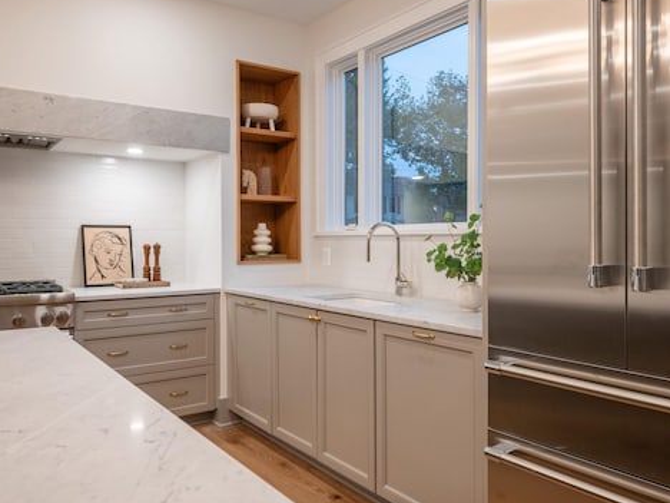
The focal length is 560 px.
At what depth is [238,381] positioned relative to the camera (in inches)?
146

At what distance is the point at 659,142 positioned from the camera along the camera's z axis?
4.66ft

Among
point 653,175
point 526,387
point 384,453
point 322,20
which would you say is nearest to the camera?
point 653,175

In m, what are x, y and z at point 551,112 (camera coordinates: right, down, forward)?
(0.66, -0.42, 1.67)

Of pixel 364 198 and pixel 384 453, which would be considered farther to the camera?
pixel 364 198

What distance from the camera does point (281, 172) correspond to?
4.31 m

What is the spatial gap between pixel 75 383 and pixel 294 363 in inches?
78.4

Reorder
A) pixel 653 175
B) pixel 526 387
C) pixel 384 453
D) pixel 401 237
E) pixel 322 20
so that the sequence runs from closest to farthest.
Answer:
pixel 653 175 < pixel 526 387 < pixel 384 453 < pixel 401 237 < pixel 322 20

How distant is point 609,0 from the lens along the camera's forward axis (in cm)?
152

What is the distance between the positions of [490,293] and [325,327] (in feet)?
3.75

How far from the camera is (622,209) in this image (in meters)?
1.50

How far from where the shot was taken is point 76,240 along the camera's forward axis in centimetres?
371

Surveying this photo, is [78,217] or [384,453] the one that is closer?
[384,453]

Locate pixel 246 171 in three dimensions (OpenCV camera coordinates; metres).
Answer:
(-0.65, -0.59, 4.11)

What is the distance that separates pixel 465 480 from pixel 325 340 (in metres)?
1.00

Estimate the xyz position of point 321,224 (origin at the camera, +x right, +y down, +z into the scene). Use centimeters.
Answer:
(-10, -20, 409)

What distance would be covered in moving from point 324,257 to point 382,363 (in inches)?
65.3

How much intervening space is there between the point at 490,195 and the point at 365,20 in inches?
87.4

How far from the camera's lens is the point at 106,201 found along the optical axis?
151 inches

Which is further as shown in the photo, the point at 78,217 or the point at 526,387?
the point at 78,217

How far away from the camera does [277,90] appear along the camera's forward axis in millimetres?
4357

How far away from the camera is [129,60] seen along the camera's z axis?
11.4ft

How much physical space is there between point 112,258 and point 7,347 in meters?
2.37
